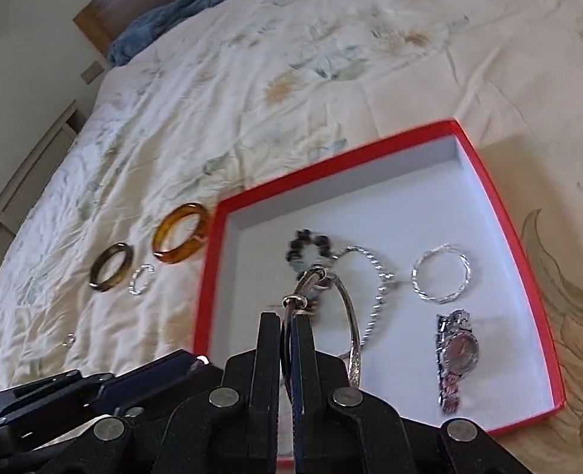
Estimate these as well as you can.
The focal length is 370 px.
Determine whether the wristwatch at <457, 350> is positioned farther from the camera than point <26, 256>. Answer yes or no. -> No.
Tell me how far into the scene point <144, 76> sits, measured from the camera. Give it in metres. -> Close to 1.221 m.
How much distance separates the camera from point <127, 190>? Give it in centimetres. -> 53.2 cm or so.
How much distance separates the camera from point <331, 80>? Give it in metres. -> Its depth is about 0.433 m.
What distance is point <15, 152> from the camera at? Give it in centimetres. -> Approximately 151.8 cm.
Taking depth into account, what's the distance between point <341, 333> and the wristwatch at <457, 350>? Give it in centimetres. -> approx 7.6 cm
